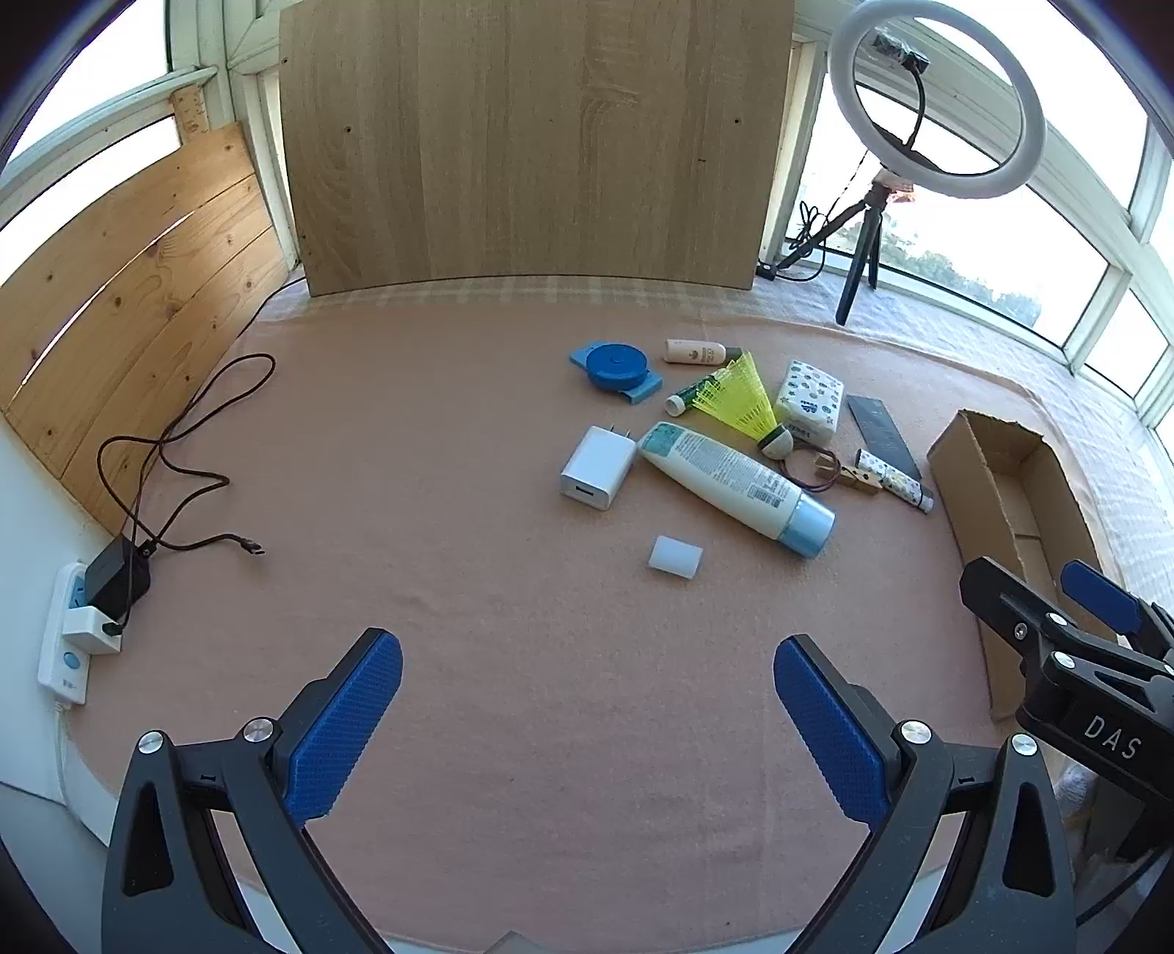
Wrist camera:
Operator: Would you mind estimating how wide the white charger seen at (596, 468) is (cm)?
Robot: 3.6 cm
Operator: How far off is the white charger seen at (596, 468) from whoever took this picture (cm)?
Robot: 28.6 cm
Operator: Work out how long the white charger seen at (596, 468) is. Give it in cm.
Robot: 5.3 cm
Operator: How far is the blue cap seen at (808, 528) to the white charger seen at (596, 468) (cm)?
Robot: 14.1 cm
